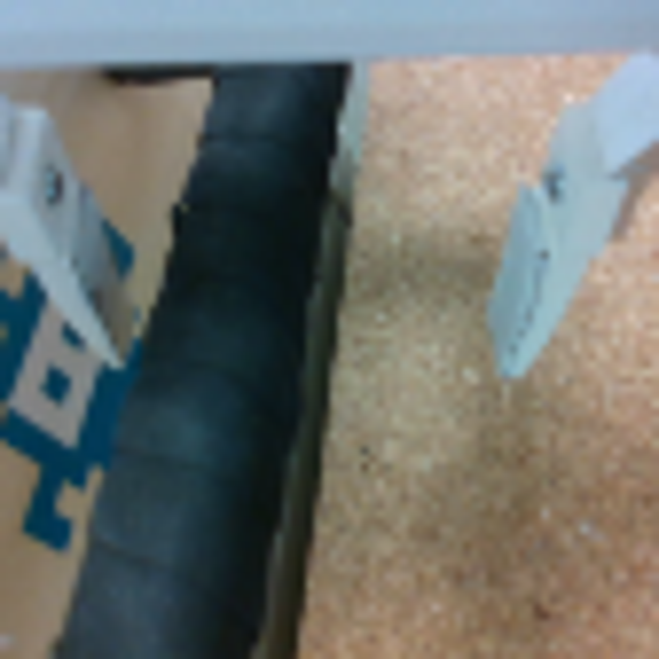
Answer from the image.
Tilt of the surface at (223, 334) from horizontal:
23°
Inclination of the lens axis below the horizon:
50°
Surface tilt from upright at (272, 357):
19°
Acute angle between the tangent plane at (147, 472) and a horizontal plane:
4°
